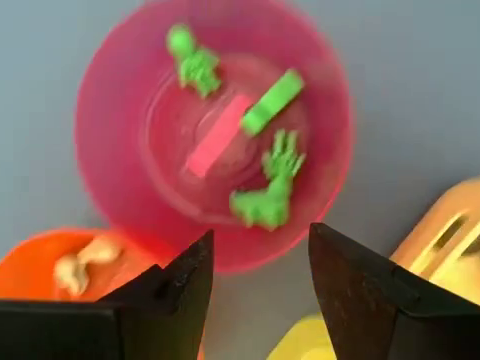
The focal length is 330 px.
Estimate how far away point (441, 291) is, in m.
0.063
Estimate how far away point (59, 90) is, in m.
0.192
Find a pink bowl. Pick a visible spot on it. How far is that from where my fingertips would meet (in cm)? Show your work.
Where the fingertips would meet: at (254, 239), depth ≈ 11.0 cm
Pink bowl: at (255, 28), depth ≈ 14.4 cm
Forward = object depth − fingertip depth = 14.4 − 11.0 = 3.4 cm
Right of the fingertips ≈ 0.4 cm
Down from the fingertips ≈ -8.8 cm
Distance = √(forward² + right² + down²) = √(3.4² + 0.4² + (-8.8)²) = 9.4 cm
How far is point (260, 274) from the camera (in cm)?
18.1
